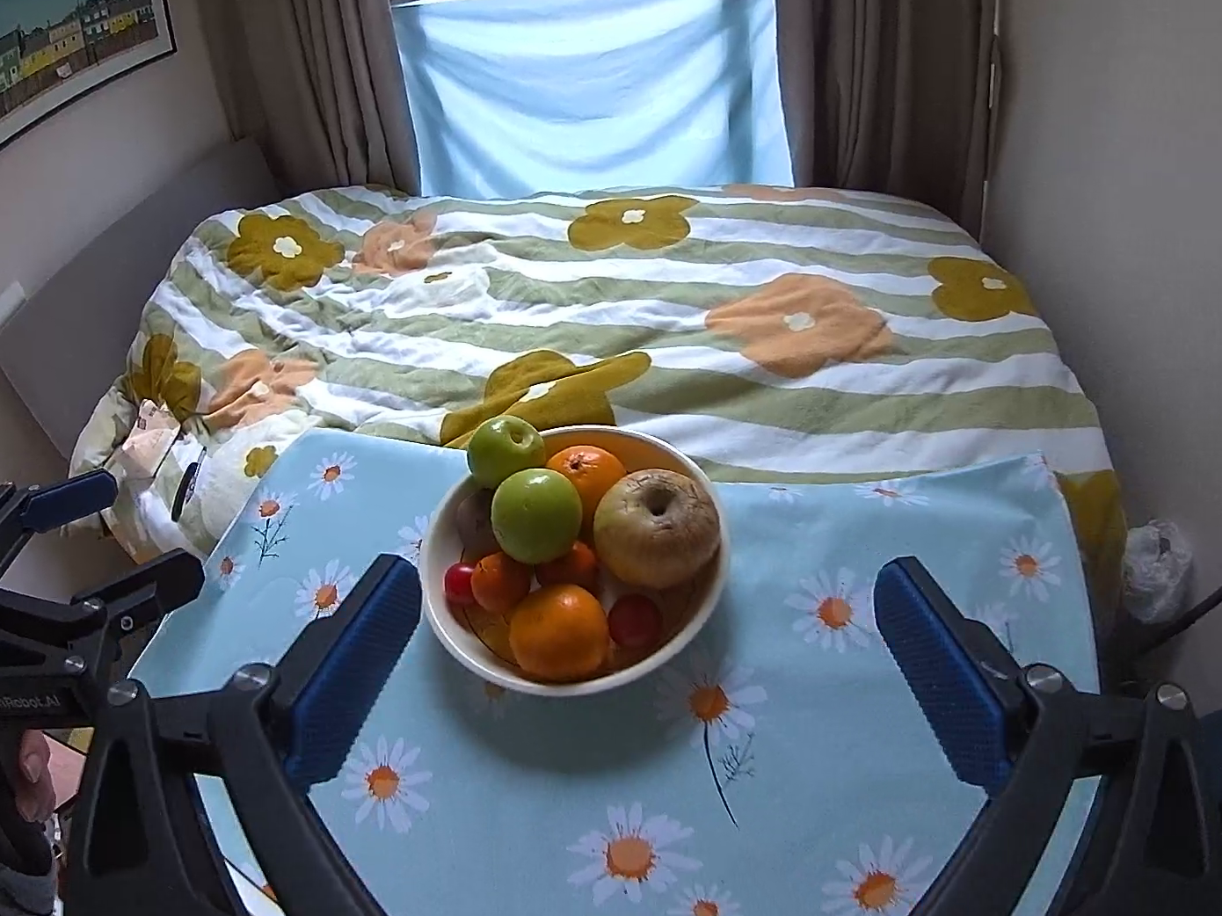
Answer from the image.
What does the brownish pear at pixel (658, 528) measure across (inches)? Leave out the unit. Answer: 3
Please tell me the depth of the blue cloth at pixel (594, 83) as seen from the camera. Give it in inches. Leave out the unit. Answer: 51
How far is the daisy tablecloth at pixel (818, 733) away from the flowered striped duvet at pixel (643, 320) (inches)? Leave out the unit. Answer: 27
Quick one: the flowered striped duvet at pixel (643, 320) or the daisy tablecloth at pixel (818, 733), which is farther out from the camera? Answer: flowered striped duvet
